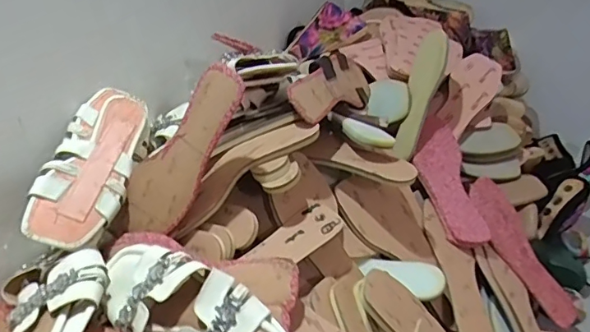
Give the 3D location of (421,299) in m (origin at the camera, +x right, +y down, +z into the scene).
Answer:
(0.156, 0.165, 0.630)

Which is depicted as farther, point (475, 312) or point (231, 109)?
point (475, 312)

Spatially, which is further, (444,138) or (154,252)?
(444,138)

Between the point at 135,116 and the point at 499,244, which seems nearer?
the point at 135,116

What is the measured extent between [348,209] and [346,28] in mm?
429

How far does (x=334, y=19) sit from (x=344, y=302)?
579 millimetres

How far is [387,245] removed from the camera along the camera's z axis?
673 millimetres

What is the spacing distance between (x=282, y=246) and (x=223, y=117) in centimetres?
16.5

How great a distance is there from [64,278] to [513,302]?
55.9 centimetres

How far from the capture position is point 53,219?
1.803ft

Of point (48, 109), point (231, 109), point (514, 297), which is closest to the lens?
point (231, 109)

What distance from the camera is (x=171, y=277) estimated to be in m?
0.526

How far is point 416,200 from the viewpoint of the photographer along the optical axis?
74.6 cm

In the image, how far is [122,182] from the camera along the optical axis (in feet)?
2.005

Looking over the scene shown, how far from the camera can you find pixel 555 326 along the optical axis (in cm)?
73.6

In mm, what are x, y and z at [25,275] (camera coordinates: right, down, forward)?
(-311, 126, 589)

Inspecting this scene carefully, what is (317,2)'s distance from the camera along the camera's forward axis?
117.1 cm

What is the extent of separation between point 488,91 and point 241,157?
0.486m

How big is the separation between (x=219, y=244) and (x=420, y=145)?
1.234ft

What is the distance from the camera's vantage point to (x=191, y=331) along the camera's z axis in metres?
0.491

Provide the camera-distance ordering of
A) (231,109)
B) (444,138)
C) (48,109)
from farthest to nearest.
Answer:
1. (444,138)
2. (48,109)
3. (231,109)

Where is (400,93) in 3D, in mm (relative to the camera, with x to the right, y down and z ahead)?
(168, -115, 811)

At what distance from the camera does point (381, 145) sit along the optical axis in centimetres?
64.0
